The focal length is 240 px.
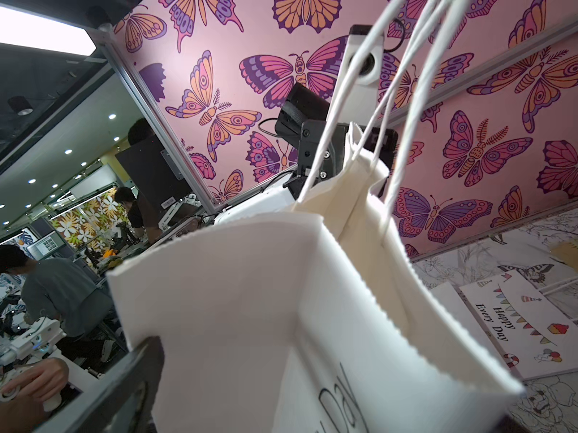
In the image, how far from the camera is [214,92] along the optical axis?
0.675 metres

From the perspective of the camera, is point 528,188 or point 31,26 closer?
point 31,26

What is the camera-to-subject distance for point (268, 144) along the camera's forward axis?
720 millimetres

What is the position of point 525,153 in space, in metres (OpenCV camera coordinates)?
(0.626, -0.156, 0.673)

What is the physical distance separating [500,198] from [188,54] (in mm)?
955

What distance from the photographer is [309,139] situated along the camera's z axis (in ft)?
0.845

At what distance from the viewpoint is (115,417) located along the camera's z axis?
0.071 meters

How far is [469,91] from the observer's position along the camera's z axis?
0.623 meters

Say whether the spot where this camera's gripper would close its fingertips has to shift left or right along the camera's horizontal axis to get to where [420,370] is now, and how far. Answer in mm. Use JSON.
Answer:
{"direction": "right", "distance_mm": 37}

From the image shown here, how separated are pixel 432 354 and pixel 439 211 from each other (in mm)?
787

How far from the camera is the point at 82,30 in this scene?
522mm

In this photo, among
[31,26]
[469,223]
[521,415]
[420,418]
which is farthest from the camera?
[469,223]

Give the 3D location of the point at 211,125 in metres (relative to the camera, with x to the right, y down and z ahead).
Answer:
(-0.232, -0.254, 0.711)

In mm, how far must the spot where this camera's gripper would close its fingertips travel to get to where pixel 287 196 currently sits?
288

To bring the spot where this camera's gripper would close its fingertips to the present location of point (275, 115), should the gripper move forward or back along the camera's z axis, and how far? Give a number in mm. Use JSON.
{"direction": "forward", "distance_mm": 591}

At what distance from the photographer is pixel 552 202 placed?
71.7 cm

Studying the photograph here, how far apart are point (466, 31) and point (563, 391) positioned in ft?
2.217

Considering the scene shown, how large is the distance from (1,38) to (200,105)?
1.258 feet

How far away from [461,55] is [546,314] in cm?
54.9

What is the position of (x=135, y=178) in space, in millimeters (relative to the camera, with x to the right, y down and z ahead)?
(-524, -123, 803)

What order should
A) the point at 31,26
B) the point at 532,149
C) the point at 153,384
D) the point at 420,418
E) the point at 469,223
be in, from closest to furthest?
the point at 420,418 → the point at 153,384 → the point at 31,26 → the point at 532,149 → the point at 469,223

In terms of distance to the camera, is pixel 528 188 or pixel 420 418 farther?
pixel 528 188

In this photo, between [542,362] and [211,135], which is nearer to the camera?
[542,362]

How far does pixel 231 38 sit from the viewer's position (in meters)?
0.621

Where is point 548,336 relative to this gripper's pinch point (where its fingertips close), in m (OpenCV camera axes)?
(0.466, 0.151, 0.364)

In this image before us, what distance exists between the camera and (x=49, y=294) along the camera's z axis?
1906mm

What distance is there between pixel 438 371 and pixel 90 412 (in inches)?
3.44
